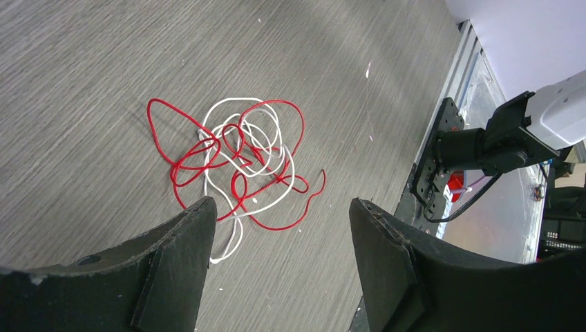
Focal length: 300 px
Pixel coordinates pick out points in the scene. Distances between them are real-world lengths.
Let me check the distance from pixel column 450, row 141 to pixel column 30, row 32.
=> 0.482 m
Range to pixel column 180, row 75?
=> 0.241 m
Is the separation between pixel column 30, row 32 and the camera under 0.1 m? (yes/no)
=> no
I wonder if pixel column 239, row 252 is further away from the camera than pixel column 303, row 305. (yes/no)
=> no
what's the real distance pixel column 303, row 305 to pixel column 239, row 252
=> 0.097 m
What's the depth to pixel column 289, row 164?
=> 0.303 m
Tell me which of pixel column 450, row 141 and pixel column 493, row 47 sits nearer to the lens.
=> pixel column 450, row 141
